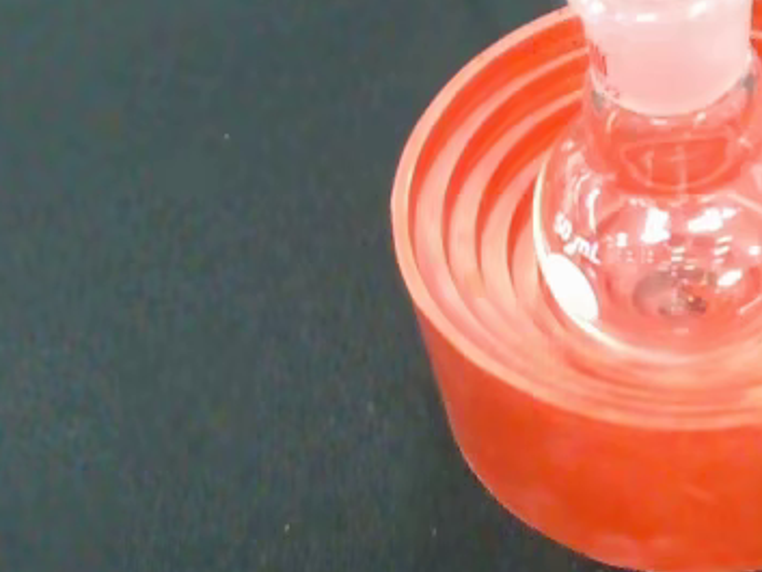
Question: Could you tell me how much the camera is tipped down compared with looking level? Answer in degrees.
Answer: 51 deg.

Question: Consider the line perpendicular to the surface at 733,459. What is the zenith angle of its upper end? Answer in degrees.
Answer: 90 deg.

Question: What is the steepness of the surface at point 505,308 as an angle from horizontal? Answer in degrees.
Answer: 41 deg.

